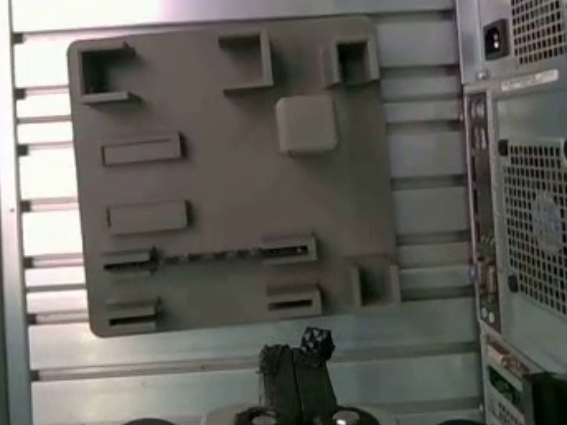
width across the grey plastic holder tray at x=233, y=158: 22 cm
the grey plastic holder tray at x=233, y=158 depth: 46 cm
